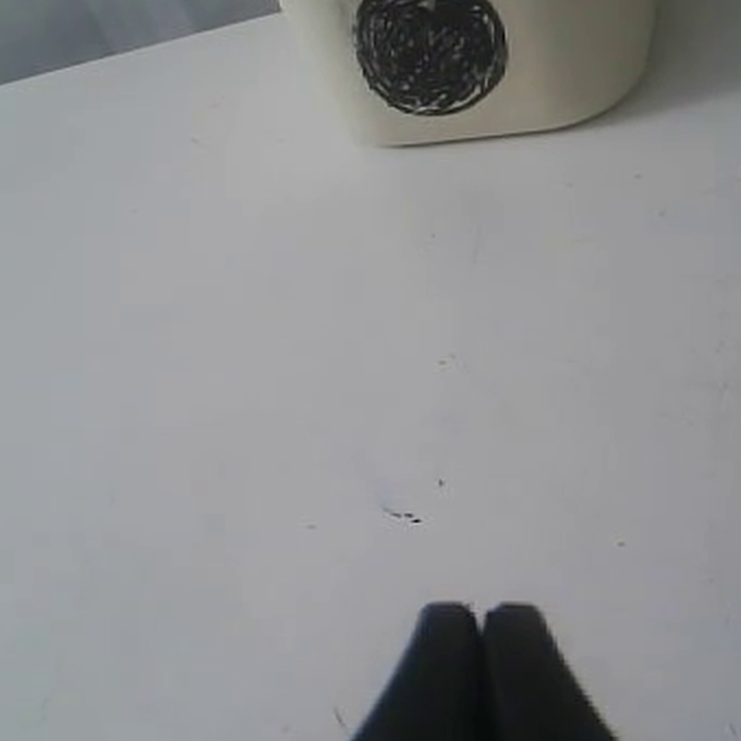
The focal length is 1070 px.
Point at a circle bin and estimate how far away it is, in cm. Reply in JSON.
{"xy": [449, 29], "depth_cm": 45.1}
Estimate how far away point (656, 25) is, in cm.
54.0
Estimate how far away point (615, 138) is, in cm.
47.1
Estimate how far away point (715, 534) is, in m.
0.293
